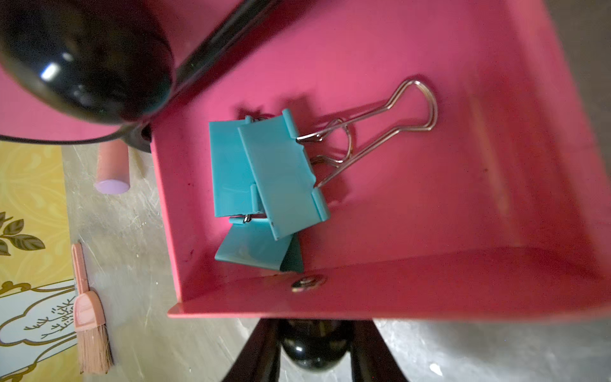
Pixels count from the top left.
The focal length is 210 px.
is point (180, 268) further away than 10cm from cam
Yes.
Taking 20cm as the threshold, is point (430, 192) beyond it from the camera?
No.
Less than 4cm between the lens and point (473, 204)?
No.
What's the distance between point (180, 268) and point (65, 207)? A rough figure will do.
54cm.
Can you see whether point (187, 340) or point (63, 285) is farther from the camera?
Point (63, 285).
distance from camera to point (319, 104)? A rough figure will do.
10cm.
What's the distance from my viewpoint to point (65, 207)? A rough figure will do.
45cm.
